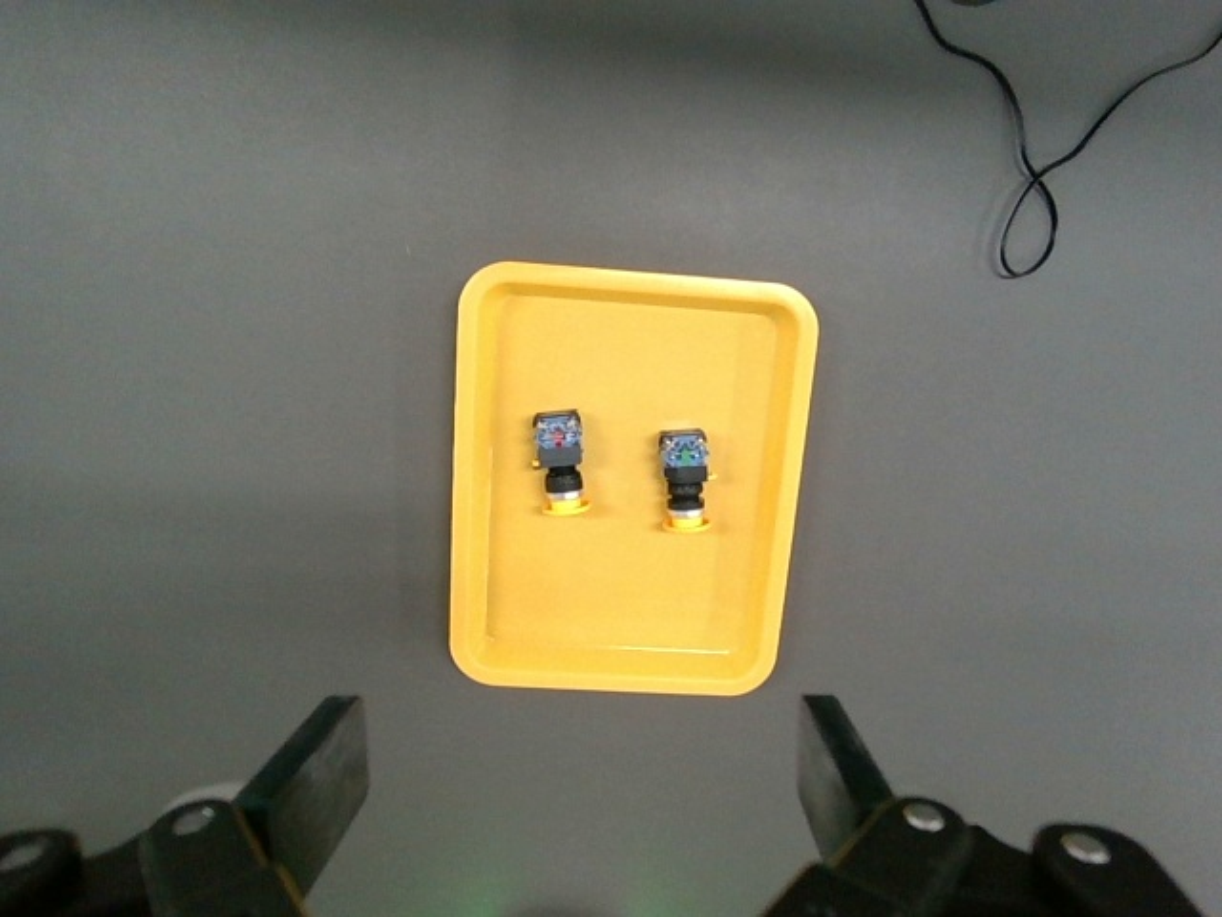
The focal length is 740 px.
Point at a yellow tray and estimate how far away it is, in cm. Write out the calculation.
Pixel: (600, 600)
Edge pixels: (620, 688), (640, 274)
Apparent size = sqrt((640 - 620)^2 + (688 - 274)^2) = 414 px
True size: about 33.2 cm
Depth = focal length * true size / apparent size = 740 * 33.2 / 414 = 59.3 cm
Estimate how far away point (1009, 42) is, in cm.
53.6
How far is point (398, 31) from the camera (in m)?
0.520
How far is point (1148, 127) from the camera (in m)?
0.553
